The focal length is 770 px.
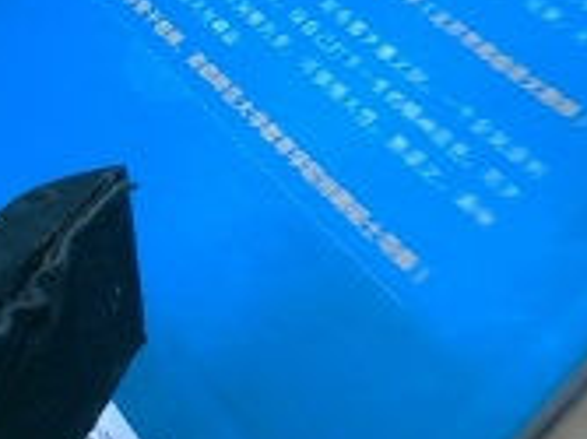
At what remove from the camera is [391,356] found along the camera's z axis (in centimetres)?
11.2

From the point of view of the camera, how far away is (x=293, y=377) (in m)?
0.115

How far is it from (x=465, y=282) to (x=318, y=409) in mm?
28

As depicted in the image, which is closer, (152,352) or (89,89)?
(152,352)

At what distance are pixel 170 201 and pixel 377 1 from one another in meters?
0.052

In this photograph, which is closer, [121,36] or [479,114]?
[479,114]

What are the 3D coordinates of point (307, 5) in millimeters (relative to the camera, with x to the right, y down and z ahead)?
(3, -40, 141)

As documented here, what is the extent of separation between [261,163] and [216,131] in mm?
11

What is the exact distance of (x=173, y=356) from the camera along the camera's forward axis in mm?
122

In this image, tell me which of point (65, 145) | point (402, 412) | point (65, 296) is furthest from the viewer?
point (65, 145)

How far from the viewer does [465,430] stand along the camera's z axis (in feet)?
0.347

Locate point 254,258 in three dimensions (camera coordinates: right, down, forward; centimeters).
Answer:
(-0.6, 0.6, 12.4)

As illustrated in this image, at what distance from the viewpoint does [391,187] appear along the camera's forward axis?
0.400 feet

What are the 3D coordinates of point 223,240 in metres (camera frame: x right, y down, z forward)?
(-0.011, 0.003, 0.126)

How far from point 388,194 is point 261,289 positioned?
0.081ft

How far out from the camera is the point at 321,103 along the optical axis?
0.132 meters

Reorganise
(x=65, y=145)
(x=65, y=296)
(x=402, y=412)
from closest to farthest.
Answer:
(x=65, y=296) < (x=402, y=412) < (x=65, y=145)

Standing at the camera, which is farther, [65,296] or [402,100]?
[402,100]

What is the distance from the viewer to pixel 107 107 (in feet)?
0.449

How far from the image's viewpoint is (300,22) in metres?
0.140

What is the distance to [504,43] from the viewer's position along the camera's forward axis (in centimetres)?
12.7

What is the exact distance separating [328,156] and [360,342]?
0.032 meters

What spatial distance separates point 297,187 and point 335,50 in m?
0.027
